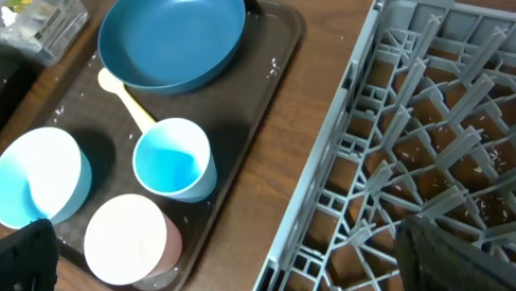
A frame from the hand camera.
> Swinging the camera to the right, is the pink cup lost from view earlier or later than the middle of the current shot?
earlier
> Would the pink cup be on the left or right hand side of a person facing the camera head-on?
right
